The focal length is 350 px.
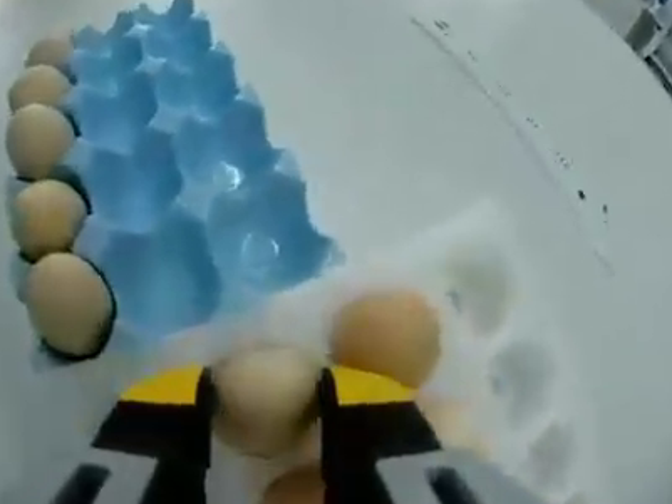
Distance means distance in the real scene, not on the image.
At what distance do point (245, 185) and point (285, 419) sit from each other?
10.4 centimetres

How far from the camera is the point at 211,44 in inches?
7.23

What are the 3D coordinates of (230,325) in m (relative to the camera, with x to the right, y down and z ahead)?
(-0.038, 0.028, 0.125)

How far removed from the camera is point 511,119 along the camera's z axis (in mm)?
243

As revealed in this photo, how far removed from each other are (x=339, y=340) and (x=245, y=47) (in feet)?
0.708

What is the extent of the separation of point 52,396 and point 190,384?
0.236 ft

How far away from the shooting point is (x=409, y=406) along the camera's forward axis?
0.090 meters

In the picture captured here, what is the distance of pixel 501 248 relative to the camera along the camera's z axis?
165mm

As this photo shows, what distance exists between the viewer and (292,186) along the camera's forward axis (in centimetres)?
15.3

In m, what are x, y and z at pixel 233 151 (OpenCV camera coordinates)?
(-0.050, -0.049, 0.163)

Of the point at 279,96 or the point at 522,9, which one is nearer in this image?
the point at 279,96

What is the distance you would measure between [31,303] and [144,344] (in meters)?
0.052

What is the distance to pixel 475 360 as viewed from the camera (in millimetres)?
140

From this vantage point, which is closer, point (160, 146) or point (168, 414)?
point (168, 414)

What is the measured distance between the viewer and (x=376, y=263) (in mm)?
146

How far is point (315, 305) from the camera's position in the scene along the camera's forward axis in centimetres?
13.4

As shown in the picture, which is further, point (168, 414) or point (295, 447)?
point (295, 447)

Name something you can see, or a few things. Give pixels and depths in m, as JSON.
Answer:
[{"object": "blue egg tray", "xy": [178, 193], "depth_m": 0.139}, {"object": "white tray", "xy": [513, 347], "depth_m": 0.148}]
